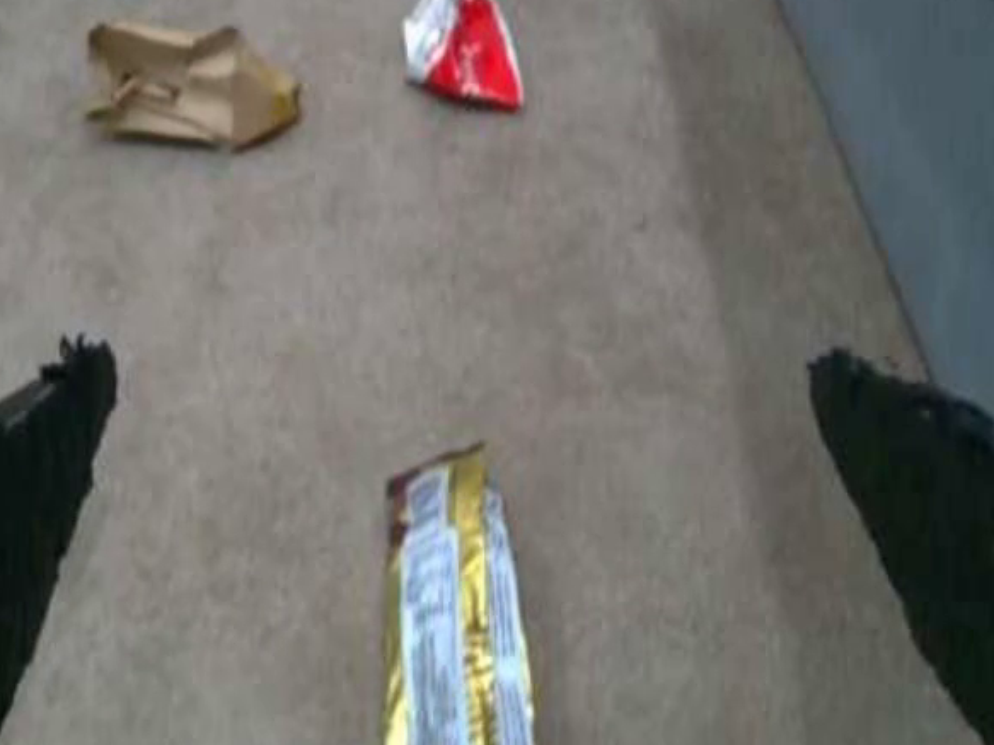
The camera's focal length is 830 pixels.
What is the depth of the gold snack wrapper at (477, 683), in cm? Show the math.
True size ~ 7.0 cm
Opposite edges: (386, 697), (531, 676)
Size in the image = sqrt((531 - 386)**2 + (697 - 676)**2) = 147 px
Distance = focal length * true size / size in the image = 830 * 7.0 / 147 = 39.5 cm
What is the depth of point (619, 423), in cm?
50.7
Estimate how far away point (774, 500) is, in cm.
46.8
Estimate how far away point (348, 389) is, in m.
0.53
